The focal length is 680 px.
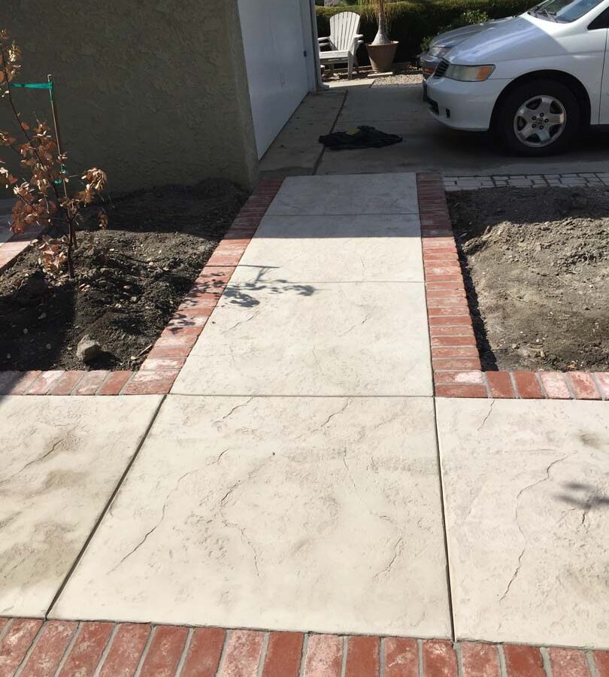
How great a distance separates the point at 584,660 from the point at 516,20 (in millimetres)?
8082

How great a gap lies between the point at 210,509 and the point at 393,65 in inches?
578

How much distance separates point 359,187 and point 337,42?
1030 cm

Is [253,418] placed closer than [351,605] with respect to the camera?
No

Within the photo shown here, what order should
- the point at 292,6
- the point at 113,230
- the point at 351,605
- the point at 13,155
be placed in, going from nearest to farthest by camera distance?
the point at 351,605 → the point at 113,230 → the point at 13,155 → the point at 292,6

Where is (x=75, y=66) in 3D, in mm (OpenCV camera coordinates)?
(-2279, -2705, 6789)

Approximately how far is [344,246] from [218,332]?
5.32ft

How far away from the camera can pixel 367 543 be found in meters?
2.79

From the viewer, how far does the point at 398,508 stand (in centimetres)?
295

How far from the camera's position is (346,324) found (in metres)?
4.42

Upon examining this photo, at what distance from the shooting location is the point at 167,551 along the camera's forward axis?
9.28ft

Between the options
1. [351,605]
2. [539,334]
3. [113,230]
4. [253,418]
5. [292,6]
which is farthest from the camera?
[292,6]

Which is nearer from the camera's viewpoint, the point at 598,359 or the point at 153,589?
the point at 153,589

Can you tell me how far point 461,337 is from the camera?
4.14 metres

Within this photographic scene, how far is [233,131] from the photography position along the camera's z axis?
275 inches

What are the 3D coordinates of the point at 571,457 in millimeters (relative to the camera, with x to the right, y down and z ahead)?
(1229, 549, 3145)

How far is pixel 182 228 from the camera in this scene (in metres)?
6.20

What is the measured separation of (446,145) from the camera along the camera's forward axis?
8.45 metres

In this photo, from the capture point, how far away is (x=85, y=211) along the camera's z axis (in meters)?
6.81

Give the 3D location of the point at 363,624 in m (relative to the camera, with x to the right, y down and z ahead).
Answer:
(0.21, 1.03, 2.46)

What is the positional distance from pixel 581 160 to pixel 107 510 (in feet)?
21.1

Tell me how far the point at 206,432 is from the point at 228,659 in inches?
51.8

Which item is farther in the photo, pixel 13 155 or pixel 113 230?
pixel 13 155
